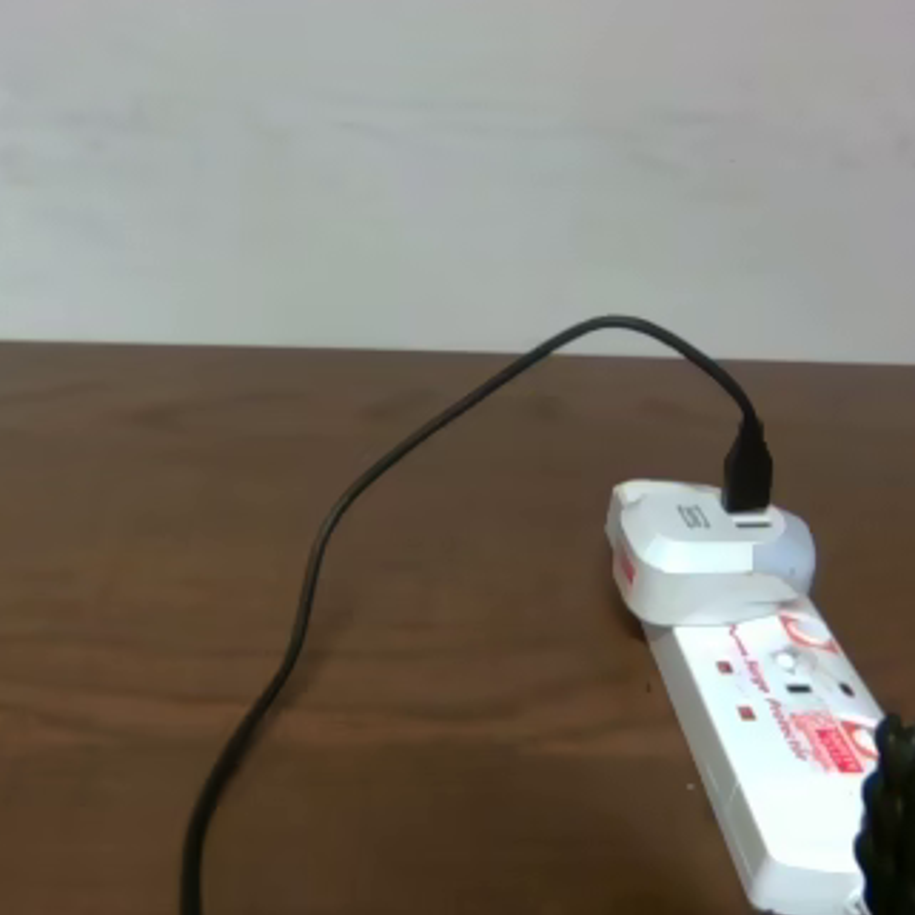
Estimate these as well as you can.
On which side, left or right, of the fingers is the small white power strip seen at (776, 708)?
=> right
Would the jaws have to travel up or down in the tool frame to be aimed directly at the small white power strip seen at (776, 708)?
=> down
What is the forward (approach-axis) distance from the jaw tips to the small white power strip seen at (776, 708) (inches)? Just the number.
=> 6.9
